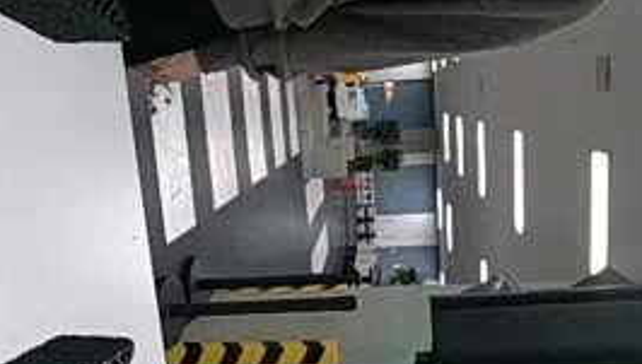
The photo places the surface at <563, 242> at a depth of 4834 millimeters.
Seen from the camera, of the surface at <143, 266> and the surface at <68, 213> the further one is the surface at <143, 266>.
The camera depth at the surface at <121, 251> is 599 millimeters.
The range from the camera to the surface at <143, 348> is 631 millimeters.
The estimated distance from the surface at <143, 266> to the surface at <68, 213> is 162 millimeters.
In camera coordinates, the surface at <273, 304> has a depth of 2331 millimeters.
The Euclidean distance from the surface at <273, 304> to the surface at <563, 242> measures 3510 millimeters.
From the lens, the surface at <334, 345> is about 2328 millimeters away.
